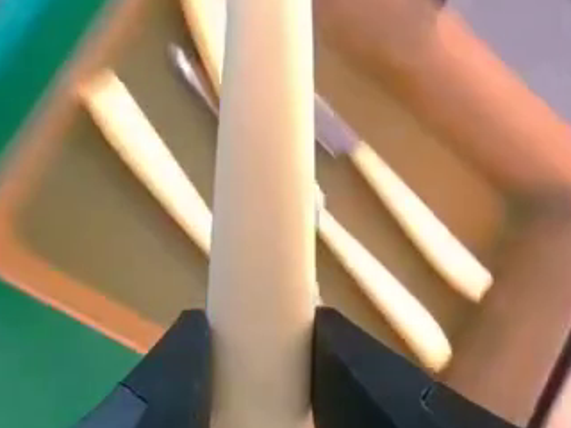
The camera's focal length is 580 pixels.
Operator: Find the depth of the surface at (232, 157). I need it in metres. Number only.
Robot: 0.104
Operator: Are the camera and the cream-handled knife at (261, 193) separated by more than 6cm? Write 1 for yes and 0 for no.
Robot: 1
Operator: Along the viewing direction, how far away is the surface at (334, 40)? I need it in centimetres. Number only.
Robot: 29.6
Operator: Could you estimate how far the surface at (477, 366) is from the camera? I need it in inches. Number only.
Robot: 12.5
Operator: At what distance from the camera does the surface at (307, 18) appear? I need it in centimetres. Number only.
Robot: 11.5
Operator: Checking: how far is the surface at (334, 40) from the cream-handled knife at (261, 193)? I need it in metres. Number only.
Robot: 0.213
